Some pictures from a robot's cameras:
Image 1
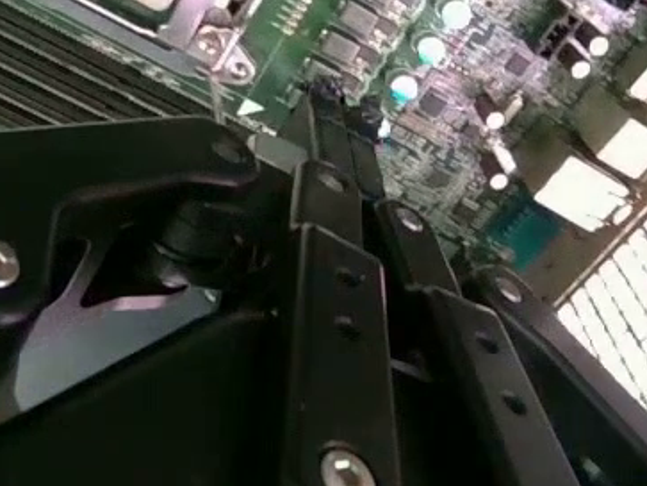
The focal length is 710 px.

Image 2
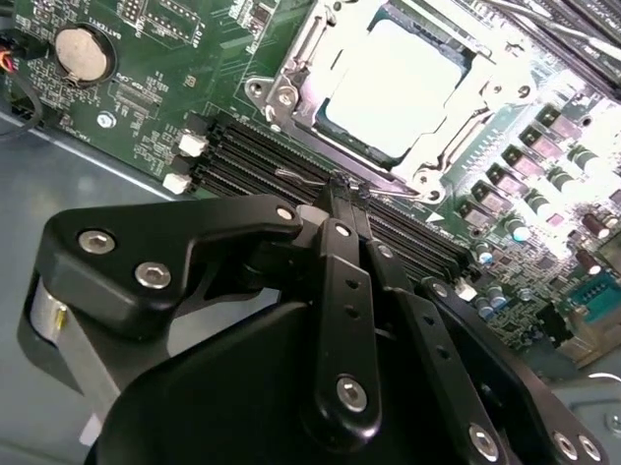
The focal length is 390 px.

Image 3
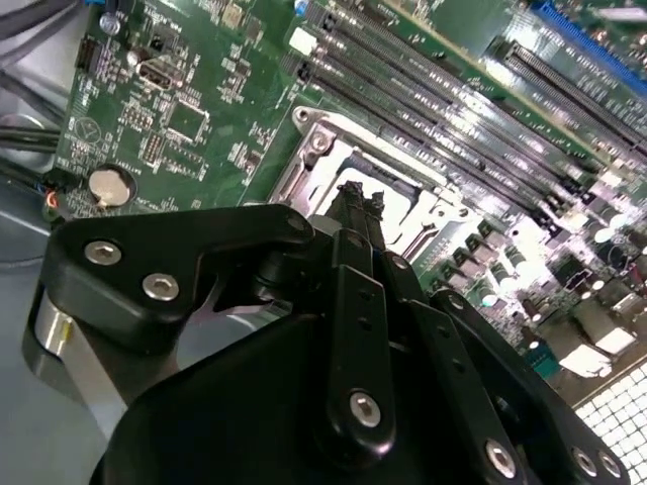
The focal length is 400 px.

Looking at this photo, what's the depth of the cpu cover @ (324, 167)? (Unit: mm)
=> 187
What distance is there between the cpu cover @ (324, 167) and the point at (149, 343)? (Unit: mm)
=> 132
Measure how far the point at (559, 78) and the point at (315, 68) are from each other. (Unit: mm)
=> 100
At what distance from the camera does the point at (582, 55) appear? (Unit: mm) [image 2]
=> 147
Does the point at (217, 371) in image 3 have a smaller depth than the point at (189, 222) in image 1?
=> Yep
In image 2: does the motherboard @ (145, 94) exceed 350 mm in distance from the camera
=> Nope
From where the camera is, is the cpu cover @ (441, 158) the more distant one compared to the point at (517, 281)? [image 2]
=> Nope
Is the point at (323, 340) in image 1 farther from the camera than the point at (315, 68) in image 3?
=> Nope
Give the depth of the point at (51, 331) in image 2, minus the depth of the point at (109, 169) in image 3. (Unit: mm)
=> -120
